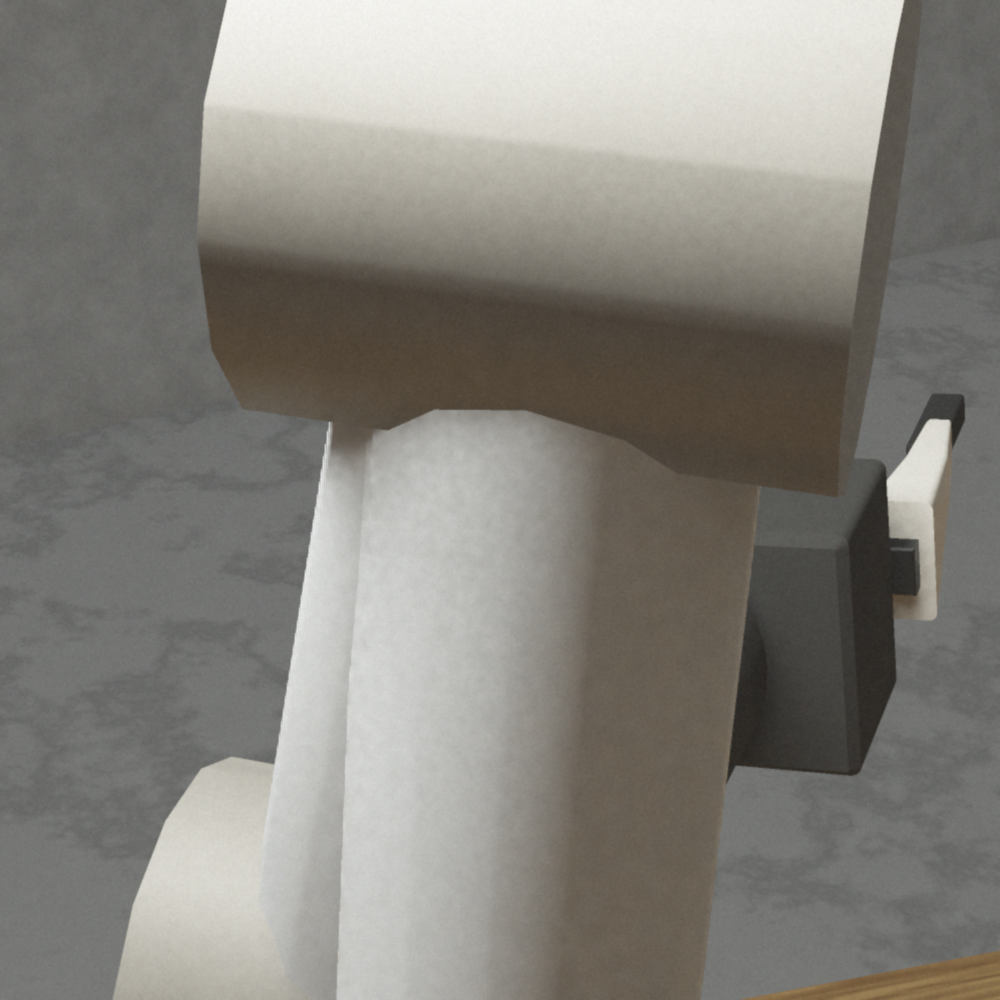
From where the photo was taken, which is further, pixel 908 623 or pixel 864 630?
pixel 908 623

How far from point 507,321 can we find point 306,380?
3.0 cm

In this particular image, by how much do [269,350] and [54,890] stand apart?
1.989 m

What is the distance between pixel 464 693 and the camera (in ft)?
0.861

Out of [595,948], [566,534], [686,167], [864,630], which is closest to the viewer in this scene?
[686,167]

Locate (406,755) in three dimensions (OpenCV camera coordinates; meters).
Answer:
(-0.012, 0.033, 0.271)

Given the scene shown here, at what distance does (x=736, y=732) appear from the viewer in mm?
428

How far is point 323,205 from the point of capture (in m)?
0.235

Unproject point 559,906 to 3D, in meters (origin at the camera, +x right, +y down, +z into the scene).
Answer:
(0.008, 0.053, 0.271)

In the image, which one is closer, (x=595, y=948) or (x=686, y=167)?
(x=686, y=167)

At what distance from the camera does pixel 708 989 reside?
6.717 ft

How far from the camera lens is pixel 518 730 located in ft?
0.859

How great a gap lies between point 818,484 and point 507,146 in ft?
0.180

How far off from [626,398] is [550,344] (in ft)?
0.035

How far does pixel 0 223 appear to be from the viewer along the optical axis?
2.910 metres

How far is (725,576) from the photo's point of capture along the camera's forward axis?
26.6cm

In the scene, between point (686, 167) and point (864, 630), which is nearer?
point (686, 167)

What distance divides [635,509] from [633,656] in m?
0.020

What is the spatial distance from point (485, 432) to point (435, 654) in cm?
3.1

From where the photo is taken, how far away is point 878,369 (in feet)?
11.282

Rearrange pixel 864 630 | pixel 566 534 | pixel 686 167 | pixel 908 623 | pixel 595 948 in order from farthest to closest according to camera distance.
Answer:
pixel 908 623 > pixel 864 630 > pixel 595 948 > pixel 566 534 > pixel 686 167

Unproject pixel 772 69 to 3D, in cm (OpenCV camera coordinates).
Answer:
(2.9, -4.6, 22.5)

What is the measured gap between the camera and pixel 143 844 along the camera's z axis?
2219 mm
